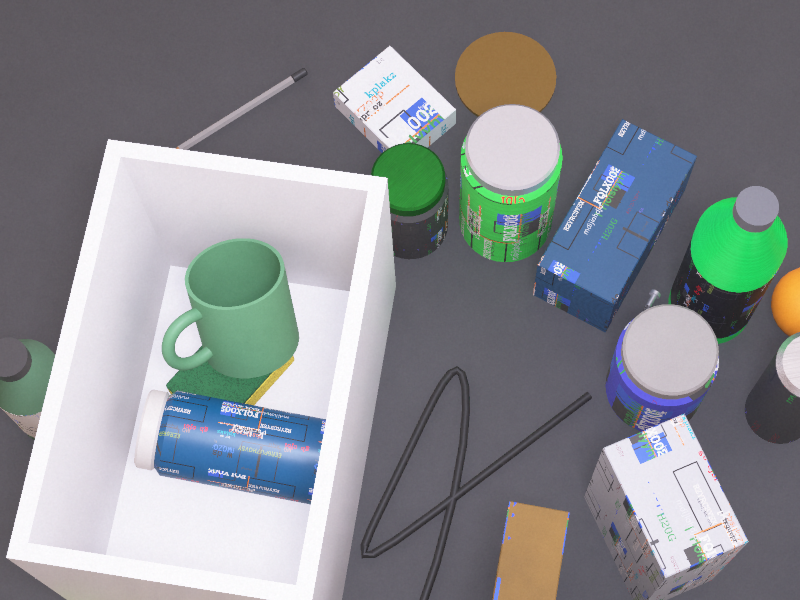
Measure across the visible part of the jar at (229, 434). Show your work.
Actual size ≈ 6.3 cm
Opposite edges: (220, 486), (236, 402)
Size in the image = sqrt((236 - 220)^2 + (486 - 402)^2) = 86 px
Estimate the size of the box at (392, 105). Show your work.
Actual size ≈ 8.8 cm
Opposite edges: (358, 71), (430, 143)
Size in the image = sqrt((430 - 358)^2 + (143 - 71)^2) = 102 px
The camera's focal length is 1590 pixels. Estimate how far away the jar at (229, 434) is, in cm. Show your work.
Depth = focal length * actual size / size in the image = 1590 * 6.3 / 86 = 116.5 cm
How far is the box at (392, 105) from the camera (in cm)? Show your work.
Depth = focal length * actual size / size in the image = 1590 * 8.8 / 102 = 137.2 cm
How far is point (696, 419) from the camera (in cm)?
126.8
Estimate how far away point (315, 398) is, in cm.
127.9
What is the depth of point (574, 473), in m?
1.26
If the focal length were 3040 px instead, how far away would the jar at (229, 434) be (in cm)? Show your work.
Depth = focal length * actual size / size in the image = 3040 * 6.3 / 86 = 222.7 cm
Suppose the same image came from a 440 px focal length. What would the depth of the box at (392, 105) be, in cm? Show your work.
Depth = focal length * actual size / size in the image = 440 * 8.8 / 102 = 38.0 cm
